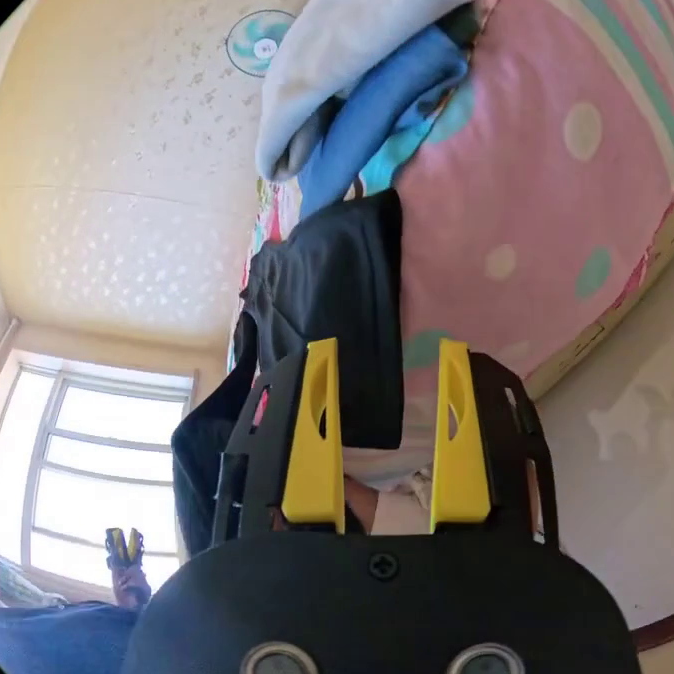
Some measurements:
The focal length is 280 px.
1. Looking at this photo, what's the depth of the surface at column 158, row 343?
2.14m
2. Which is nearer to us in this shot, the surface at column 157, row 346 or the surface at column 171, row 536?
the surface at column 171, row 536
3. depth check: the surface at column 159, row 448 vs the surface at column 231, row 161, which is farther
the surface at column 159, row 448
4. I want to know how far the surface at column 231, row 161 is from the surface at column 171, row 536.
2.27m
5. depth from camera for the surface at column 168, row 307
1.95m
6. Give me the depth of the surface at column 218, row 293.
1.93m
